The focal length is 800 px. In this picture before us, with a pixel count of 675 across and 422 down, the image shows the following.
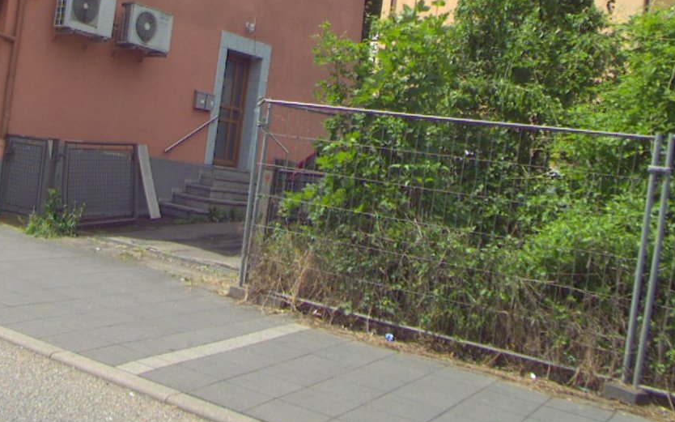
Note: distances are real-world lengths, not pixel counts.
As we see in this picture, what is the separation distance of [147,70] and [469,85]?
6.21m

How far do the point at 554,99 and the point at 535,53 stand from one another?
0.51 metres

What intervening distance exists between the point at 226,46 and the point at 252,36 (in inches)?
30.3

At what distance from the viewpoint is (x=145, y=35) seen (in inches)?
476

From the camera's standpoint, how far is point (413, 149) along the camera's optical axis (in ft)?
26.2

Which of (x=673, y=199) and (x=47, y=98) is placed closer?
(x=673, y=199)

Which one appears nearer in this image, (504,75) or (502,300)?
(502,300)

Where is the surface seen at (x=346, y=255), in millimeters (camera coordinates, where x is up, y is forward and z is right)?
(-399, 7761, 61)

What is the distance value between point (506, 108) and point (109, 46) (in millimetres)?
6422

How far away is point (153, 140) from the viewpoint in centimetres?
1322

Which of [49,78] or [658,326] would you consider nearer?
[658,326]

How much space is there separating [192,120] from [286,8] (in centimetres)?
327

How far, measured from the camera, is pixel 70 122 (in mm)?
11778

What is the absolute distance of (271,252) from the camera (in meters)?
7.98

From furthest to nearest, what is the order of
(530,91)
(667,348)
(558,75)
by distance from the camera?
(558,75) → (530,91) → (667,348)

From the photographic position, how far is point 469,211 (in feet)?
29.1

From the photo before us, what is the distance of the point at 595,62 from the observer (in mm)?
8751

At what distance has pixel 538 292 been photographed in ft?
22.7

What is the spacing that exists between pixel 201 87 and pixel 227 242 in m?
3.54

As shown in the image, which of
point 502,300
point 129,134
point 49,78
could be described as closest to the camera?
point 502,300

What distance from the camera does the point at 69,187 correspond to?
1057cm

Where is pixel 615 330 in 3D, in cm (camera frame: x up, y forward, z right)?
(-87, 672, 208)

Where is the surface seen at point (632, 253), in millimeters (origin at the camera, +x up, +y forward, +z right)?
(-289, 6673, 2205)
